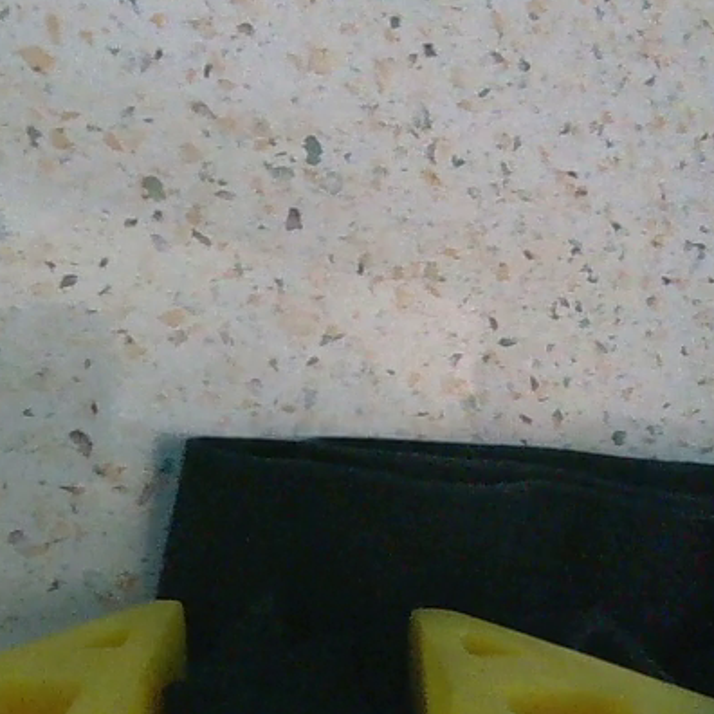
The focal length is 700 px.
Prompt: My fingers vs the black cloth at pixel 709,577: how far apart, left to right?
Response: Right 7.0 cm.

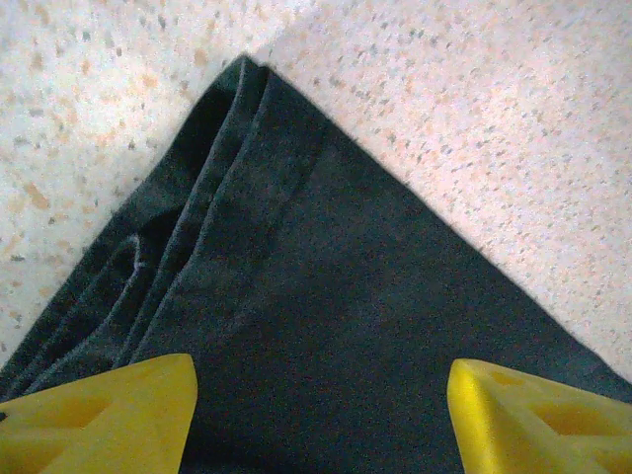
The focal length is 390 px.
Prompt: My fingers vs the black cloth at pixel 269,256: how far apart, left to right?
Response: Left 1.9 cm.

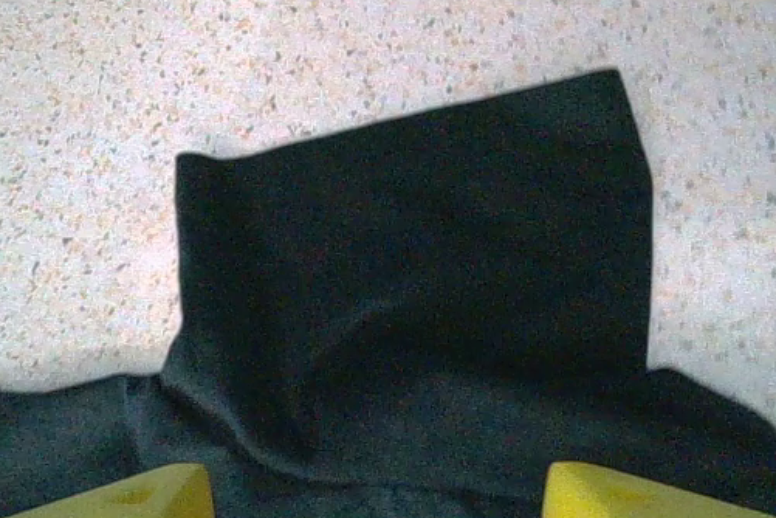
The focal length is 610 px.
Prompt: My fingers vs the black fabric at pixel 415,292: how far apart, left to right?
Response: Right 1.5 cm.

